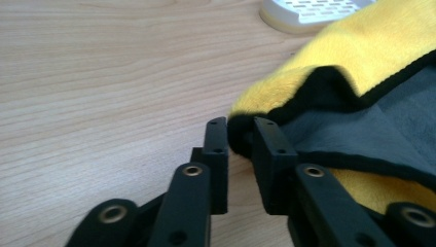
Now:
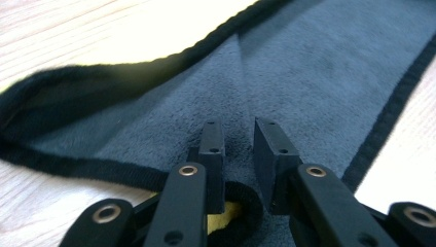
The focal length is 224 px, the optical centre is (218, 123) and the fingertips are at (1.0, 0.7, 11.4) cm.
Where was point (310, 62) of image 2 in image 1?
[415, 133]
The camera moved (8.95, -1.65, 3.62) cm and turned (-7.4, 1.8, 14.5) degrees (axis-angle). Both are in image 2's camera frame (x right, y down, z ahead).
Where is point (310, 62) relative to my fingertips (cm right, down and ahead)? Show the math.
In image 1: (415, 133)
Lens distortion: small
Corrected for the turn = (415, 133) rotated by (7.4, -1.8, -14.5) degrees = (399, 56)
Shift in x = 399 - 310 = 89 px
Pixels from centre = 399 - 218 = 181 px
Depth = (focal length * move right - pixels from centre * move ahead) / shift = (224 * 8.95 - 181 * 3.62) / 89 = (2004.8 - 655.22) / 89 = 1349.58 / 89 = 15.2 cm
Right of the camera = (x - centre x) * depth / focal length = (310 - 218) * 15.2 / 224 = 6.2 cm
Down from the camera = (y - centre y) * depth / focal length = (62 - 123) * 15.2 / 224 = -4.1 cm
From the fingertips = (right, down, depth) - fingertips = (6.2, -4.1, 15.2) - (1.0, 0.7, 11.4) = (5.2, -4.8, 3.8) cm
Is that point where the fingertips would close? no
